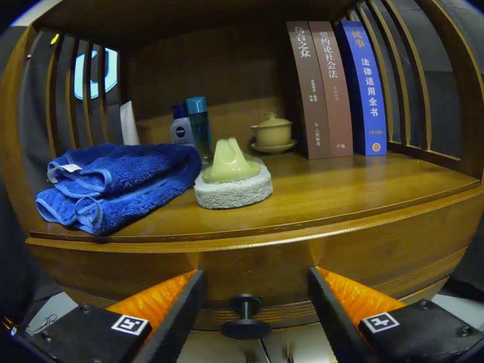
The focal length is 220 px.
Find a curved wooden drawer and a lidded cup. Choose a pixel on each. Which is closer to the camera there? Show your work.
Curved wooden drawer: pixel (265, 265), depth ≈ 13.0 cm
Lidded cup: pixel (272, 131), depth ≈ 35.8 cm
Depths: 13.0 < 35.8
Answer: curved wooden drawer
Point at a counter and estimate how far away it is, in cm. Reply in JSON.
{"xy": [357, 193], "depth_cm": 17.5}
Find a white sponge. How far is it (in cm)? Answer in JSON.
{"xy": [233, 193], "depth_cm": 17.6}
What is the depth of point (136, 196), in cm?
17.9
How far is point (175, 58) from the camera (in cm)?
38.4
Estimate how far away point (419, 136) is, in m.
0.239
